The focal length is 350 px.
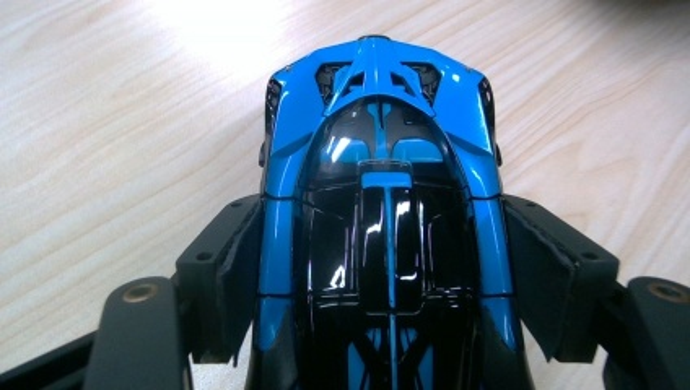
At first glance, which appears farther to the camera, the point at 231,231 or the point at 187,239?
the point at 187,239

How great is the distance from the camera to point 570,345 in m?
0.066

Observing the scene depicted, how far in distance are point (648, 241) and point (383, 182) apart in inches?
5.14

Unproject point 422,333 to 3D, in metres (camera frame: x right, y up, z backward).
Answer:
(0.016, -0.029, -0.074)

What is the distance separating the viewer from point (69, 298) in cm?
13.1

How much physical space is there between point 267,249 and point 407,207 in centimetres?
3.3

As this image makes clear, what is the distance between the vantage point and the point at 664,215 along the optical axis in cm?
14.6

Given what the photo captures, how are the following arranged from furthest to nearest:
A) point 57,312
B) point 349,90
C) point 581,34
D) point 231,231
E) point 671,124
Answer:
point 581,34
point 671,124
point 57,312
point 349,90
point 231,231

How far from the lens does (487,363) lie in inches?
2.79

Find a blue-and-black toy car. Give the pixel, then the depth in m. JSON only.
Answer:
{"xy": [383, 203], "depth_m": 0.079}

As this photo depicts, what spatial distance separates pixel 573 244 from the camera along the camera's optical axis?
0.215ft

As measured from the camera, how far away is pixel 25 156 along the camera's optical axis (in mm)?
157

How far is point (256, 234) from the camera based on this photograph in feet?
0.262

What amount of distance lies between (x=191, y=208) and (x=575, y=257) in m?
0.134

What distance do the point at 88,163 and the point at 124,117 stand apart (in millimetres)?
27

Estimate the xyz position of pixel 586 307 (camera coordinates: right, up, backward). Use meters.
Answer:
(0.043, -0.020, -0.063)

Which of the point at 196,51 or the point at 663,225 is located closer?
the point at 663,225

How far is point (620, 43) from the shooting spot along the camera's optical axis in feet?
0.628
